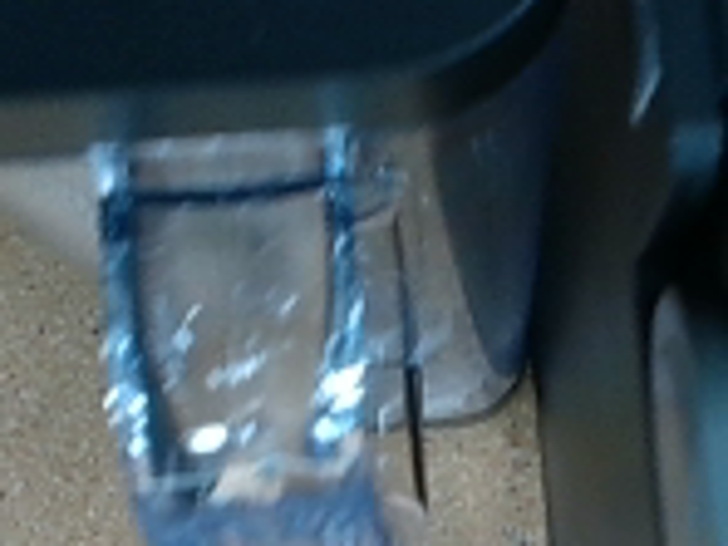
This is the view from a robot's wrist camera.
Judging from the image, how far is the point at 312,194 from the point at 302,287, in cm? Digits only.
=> 1.0
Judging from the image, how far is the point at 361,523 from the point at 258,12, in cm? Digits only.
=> 6.3
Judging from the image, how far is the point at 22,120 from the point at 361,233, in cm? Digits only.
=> 4.2
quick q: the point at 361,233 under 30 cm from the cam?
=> yes
